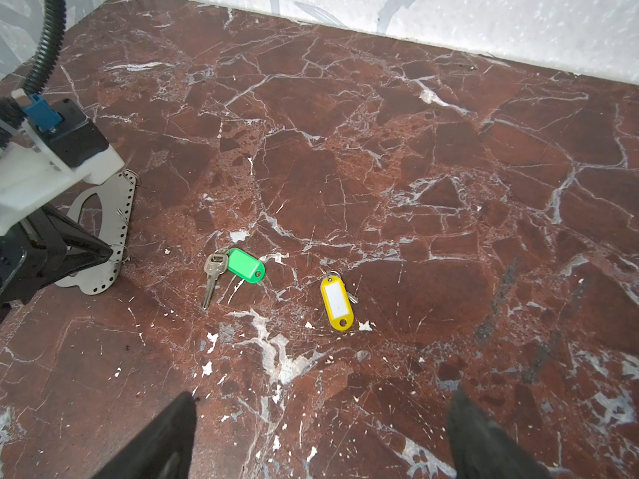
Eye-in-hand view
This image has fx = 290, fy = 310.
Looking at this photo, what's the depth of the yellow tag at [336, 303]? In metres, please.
About 0.265 m from the camera.
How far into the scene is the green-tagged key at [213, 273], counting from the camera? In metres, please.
The camera is 0.291 m from the green-tagged key at [213, 273].
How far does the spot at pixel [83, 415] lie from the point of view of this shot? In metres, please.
It's about 0.244 m away.
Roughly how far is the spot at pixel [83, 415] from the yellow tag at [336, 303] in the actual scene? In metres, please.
It comes to 0.234 m.
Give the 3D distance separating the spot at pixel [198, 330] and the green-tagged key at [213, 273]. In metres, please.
0.053 m
